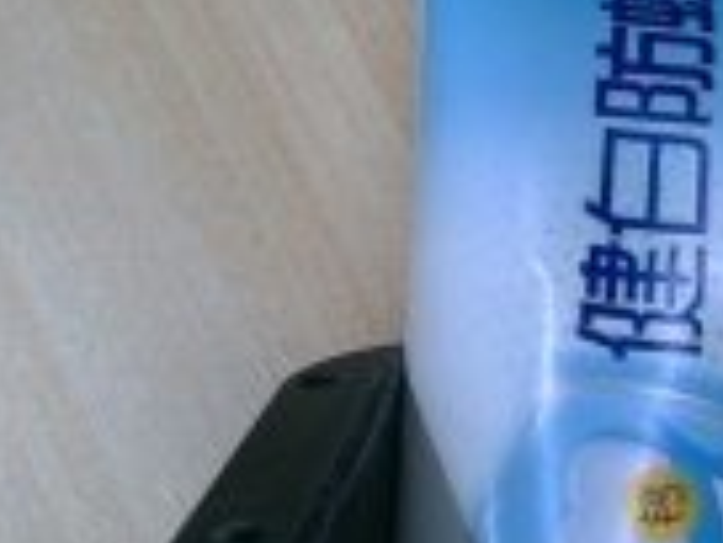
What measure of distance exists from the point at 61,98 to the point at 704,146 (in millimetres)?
67

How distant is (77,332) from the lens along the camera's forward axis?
0.395 feet

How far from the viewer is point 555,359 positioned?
0.284ft

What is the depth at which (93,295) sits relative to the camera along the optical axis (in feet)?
0.398

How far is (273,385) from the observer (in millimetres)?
116

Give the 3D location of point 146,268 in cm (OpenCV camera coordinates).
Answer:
(-2.1, 0.0, 12.1)

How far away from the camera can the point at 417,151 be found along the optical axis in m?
0.109

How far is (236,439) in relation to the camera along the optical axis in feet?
0.377

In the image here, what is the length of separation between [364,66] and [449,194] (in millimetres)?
25

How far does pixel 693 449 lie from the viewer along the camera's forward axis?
0.089 m

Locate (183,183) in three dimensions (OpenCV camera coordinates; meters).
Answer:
(-0.017, -0.009, 0.123)

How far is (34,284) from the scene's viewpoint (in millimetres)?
123

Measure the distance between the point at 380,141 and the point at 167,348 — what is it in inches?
1.16

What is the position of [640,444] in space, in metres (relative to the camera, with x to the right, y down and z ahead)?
(0.022, 0.013, 0.088)

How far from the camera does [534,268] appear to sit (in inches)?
3.77
